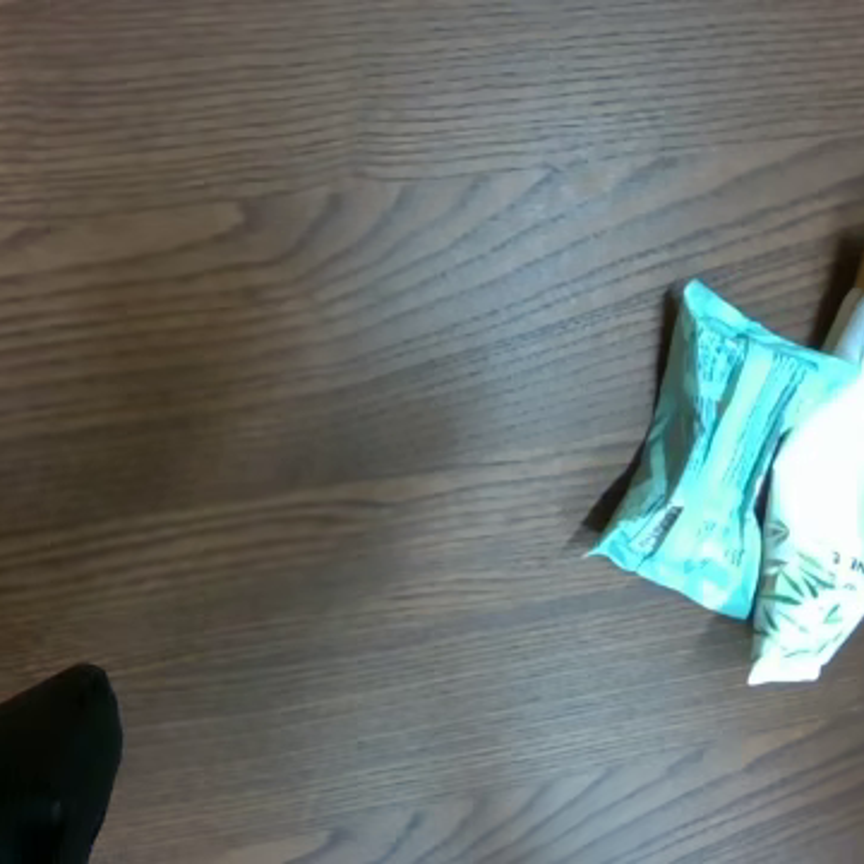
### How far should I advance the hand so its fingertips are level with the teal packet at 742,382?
Roughly 0.23 m.

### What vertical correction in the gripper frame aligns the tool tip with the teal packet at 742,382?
Down 0.05 m.

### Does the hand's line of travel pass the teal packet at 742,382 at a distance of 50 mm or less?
No.

